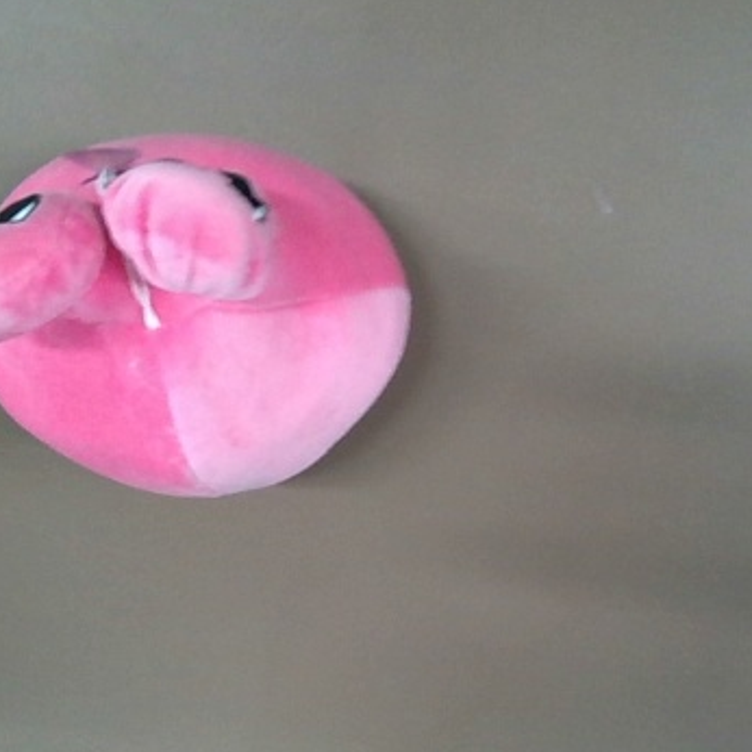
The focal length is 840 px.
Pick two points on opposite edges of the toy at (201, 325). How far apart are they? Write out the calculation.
Physical span ~ 15.8 cm
Opposite edges: (44, 168), (326, 450)
Span in the image = sqrt((326 - 44)**2 + (450 - 168)**2) = 399 px
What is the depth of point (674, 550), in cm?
48.0
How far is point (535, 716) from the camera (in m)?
0.520
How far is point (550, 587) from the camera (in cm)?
48.9
